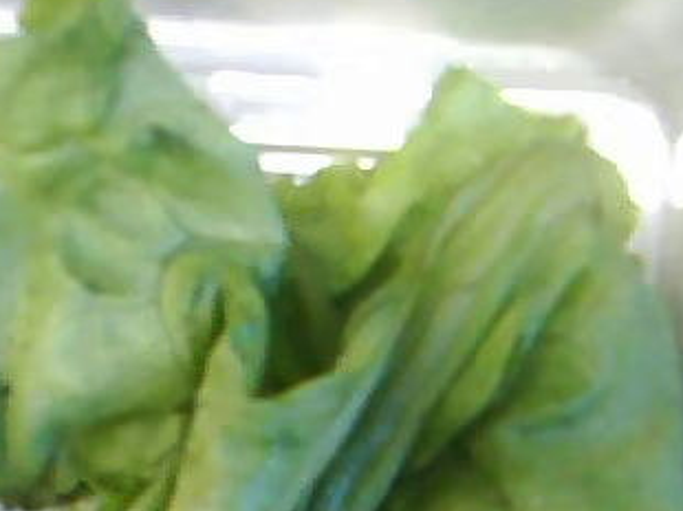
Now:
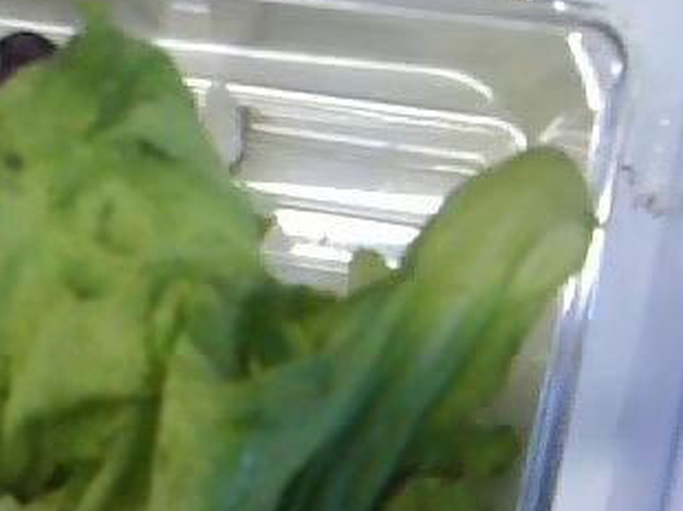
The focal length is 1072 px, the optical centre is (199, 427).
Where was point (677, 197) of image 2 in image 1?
out of view
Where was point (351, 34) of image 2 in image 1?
out of view
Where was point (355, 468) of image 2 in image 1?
moved
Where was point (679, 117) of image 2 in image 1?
out of view
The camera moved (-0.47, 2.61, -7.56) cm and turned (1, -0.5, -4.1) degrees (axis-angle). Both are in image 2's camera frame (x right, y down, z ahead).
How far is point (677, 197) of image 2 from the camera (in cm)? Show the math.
In image 1: out of view, so can't triangulate
Depth by eye ≈ 20.1 cm
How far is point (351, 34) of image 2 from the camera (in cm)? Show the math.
In image 1: out of view, so can't triangulate
Depth by eye ≈ 19.7 cm
